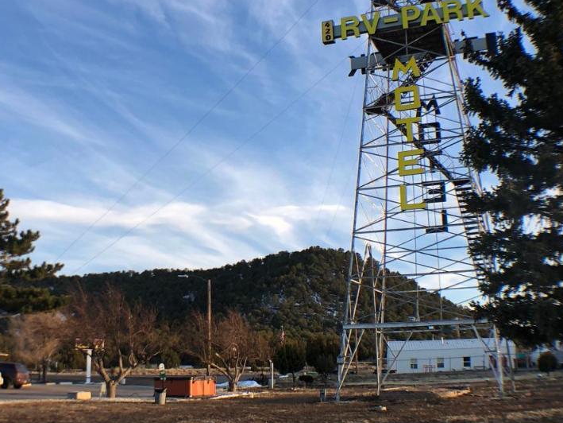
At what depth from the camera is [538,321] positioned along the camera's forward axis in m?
11.9

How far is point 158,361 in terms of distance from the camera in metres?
69.9

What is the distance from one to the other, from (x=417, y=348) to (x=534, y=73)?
49.9 meters

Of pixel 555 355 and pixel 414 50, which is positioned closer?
pixel 414 50

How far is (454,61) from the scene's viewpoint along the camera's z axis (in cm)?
2923

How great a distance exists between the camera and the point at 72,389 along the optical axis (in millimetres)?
42291

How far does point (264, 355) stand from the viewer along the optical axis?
47.3 m

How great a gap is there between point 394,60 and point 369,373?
33961mm

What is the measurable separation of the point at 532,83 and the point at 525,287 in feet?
12.6

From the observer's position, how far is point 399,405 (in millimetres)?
23067

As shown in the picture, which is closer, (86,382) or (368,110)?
(368,110)

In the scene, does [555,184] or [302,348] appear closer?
[555,184]

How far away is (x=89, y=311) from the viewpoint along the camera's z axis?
39632 mm

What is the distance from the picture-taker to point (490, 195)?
13.3 metres

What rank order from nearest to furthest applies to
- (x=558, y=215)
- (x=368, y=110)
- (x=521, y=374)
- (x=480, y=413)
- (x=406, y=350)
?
(x=558, y=215) < (x=480, y=413) < (x=368, y=110) < (x=521, y=374) < (x=406, y=350)

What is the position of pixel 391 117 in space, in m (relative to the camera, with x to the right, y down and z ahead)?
(4.94, -4.23, 29.72)

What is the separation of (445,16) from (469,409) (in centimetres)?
1651

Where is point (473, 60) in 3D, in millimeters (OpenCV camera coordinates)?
(4068, -3196, 14089)

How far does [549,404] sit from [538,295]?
1020cm

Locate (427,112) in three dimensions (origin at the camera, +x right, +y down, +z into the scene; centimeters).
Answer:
(652, -444, 2972)

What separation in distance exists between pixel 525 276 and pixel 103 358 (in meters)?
28.0

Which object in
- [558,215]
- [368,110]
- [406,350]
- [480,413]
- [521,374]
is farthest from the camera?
[406,350]

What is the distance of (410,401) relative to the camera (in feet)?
82.6
